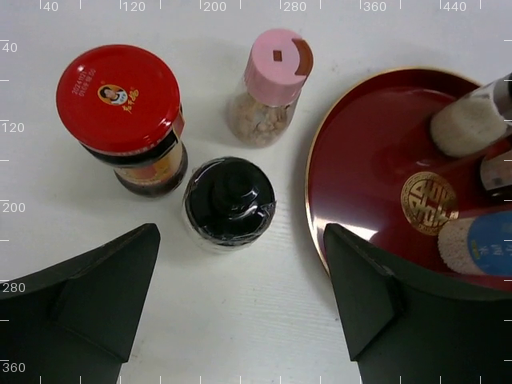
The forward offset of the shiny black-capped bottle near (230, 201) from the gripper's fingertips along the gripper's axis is 0.9 inches.
